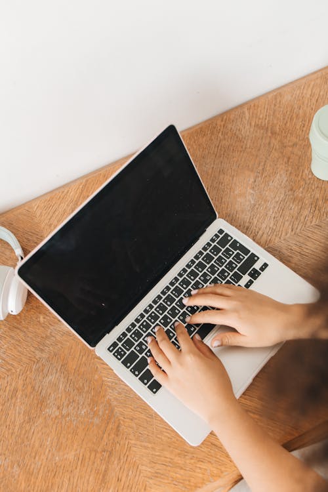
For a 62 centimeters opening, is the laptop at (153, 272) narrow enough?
yes

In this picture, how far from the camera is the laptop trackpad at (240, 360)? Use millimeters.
~1079 millimeters

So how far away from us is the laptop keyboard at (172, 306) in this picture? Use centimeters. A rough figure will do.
~111 centimeters

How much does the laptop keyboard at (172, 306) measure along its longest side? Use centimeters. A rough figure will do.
~27 centimeters

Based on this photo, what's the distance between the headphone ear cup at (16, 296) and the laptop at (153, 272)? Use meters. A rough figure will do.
~0.22 meters

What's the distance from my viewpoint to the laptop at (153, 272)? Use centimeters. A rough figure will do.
~111 centimeters

